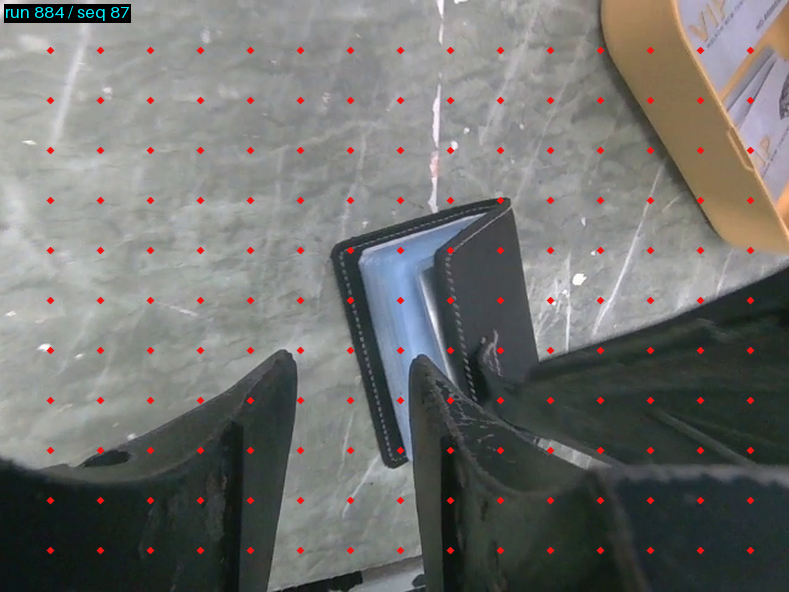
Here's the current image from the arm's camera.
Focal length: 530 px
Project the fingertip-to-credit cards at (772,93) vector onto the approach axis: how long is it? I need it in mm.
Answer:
185 mm.
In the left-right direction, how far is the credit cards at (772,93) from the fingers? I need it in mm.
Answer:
Right 218 mm.
